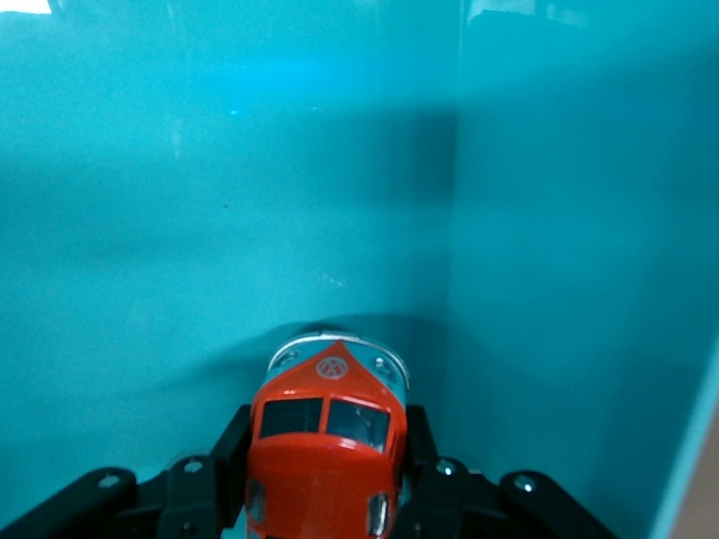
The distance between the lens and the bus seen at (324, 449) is 0.115 m.
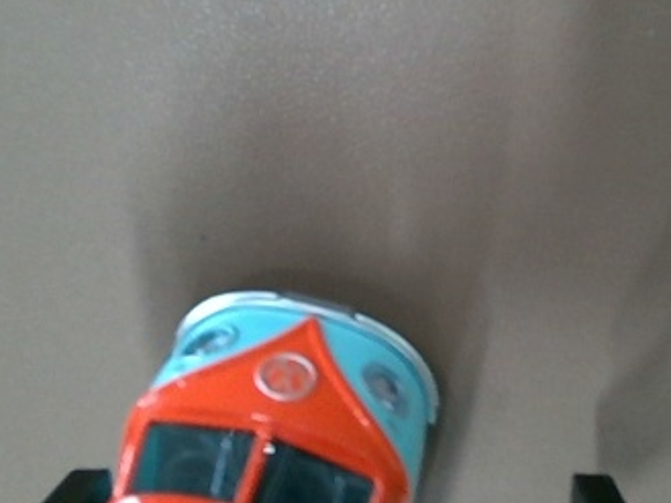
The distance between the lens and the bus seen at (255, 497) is 0.119 m.
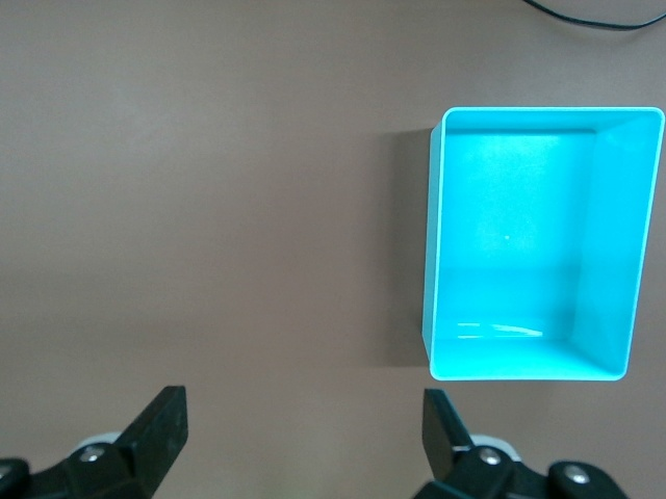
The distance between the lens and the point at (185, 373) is 0.604 m.
